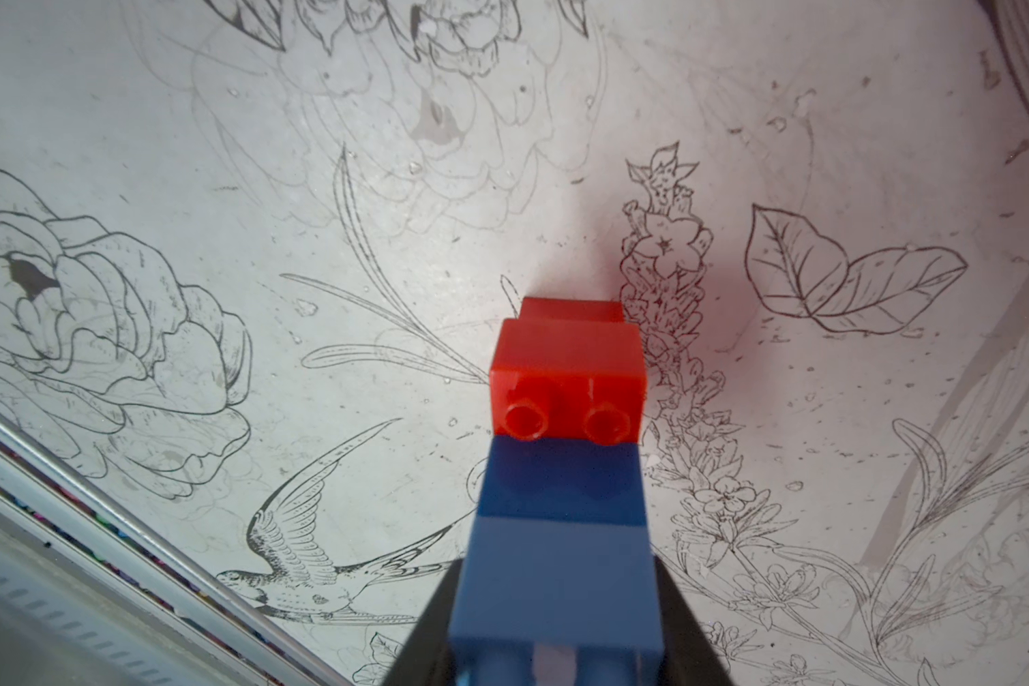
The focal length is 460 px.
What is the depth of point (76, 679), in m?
0.305
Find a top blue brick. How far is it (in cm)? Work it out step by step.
Position in the image: (562, 480)
Endpoints: (484, 475), (641, 485)
Span in the image = sqrt((641 - 484)**2 + (485 - 475)**2) = 157 px
Physical span ~ 3.1 cm
Depth = focal length * physical span / span in the image = 460 * 3.1 / 157 = 9.1 cm
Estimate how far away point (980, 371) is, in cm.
15.2
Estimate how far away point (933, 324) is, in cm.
14.4
